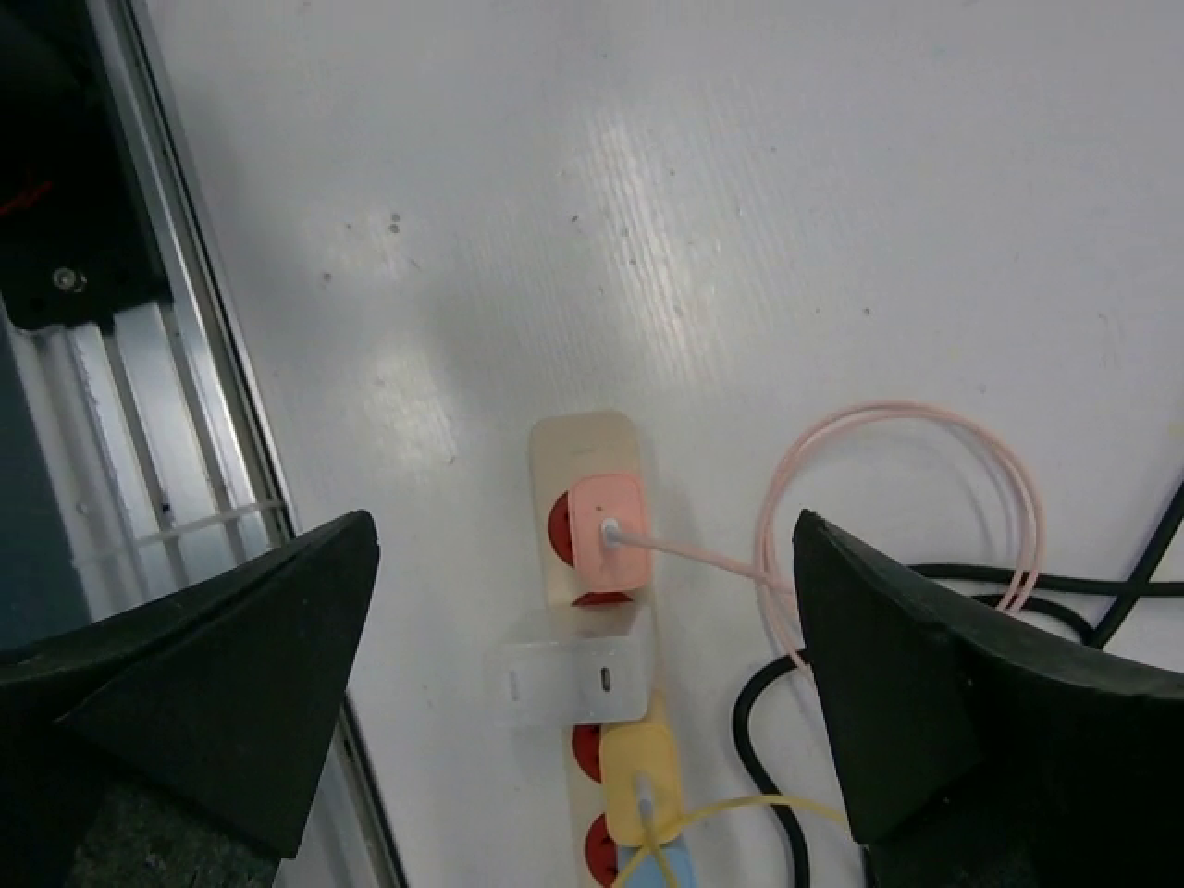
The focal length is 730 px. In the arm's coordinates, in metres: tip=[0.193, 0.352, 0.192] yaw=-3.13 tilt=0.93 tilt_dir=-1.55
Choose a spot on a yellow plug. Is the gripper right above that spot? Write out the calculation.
Yellow plug: at (639, 750)
Where the gripper would land: (597, 508)
Offset right in the image ≈ 0.014 m
Offset up in the image ≈ -0.086 m
Image right, in the arm's axes = (cos(yaw), sin(yaw)) = (cos(-3.13), sin(-3.13)) = (-1.000, -0.012)
Image up, in the arm's axes = (-sin(yaw), cos(yaw)) = (0.012, -1.000)
Move = offset right × image right + offset up × image up = 0.014 × (-1.000, -0.012) + (-0.086) × (0.012, -1.000) = (-0.015, 0.086) m
Goal = tip + move = (0.193, 0.352) + (-0.015, 0.086) = (0.178, 0.438) m
Distance to move = √((-0.015)² + 0.086²) = 0.087 m
Lined up (within 0.02 m)? 0.087 ≥ 0.02, so no
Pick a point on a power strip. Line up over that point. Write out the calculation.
Power strip: at (581, 444)
Where the gripper would land: (597, 508)
Offset right in the image ≈ -0.009 m
Offset up in the image ≈ 0.024 m
Image right, in the arm's axes = (cos(yaw), sin(yaw)) = (cos(-3.13), sin(-3.13)) = (-1.000, -0.012)
Image up, in the arm's axes = (-sin(yaw), cos(yaw)) = (0.012, -1.000)
Move = offset right × image right + offset up × image up = -0.009 × (-1.000, -0.012) + 0.024 × (0.012, -1.000) = (0.009, -0.024) m
Goal = tip + move = (0.193, 0.352) + (0.009, -0.024) = (0.202, 0.328) m
Distance to move = √(0.009² + (-0.024)²) = 0.026 m
Already lined up (within 0.02 m)? 0.026 ≥ 0.02, so no
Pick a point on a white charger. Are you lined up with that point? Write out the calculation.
White charger: at (574, 665)
Where the gripper would land: (597, 508)
Offset right in the image ≈ -0.008 m
Offset up in the image ≈ -0.053 m
Image right, in the arm's axes = (cos(yaw), sin(yaw)) = (cos(-3.13), sin(-3.13)) = (-1.000, -0.012)
Image up, in the arm's axes = (-sin(yaw), cos(yaw)) = (0.012, -1.000)
Move = offset right × image right + offset up × image up = -0.008 × (-1.000, -0.012) + (-0.053) × (0.012, -1.000) = (0.007, 0.053) m
Goal = tip + move = (0.193, 0.352) + (0.007, 0.053) = (0.200, 0.405) m
Distance to move = √(0.007² + 0.053²) = 0.053 m
Lined up (within 0.02 m)? 0.053 ≥ 0.02, so no
